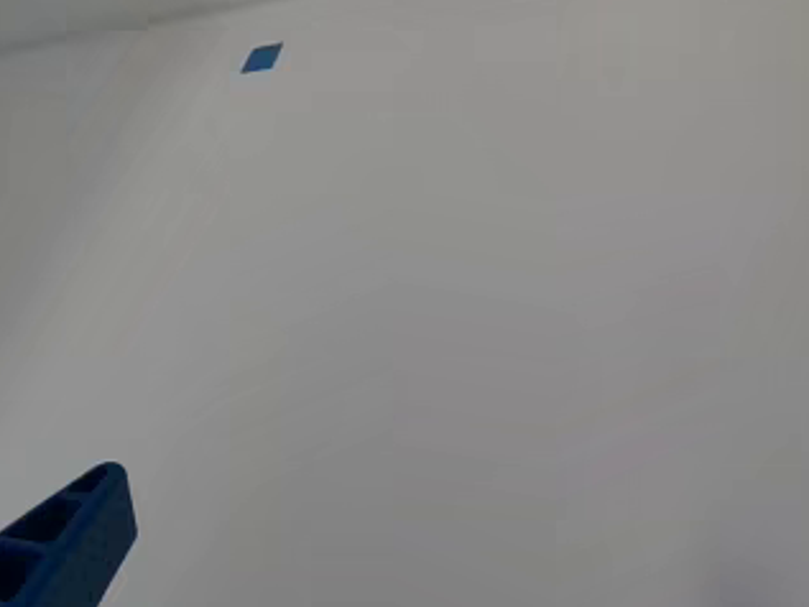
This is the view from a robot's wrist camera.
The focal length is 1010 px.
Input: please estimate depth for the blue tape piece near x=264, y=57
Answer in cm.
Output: About 56.2 cm.
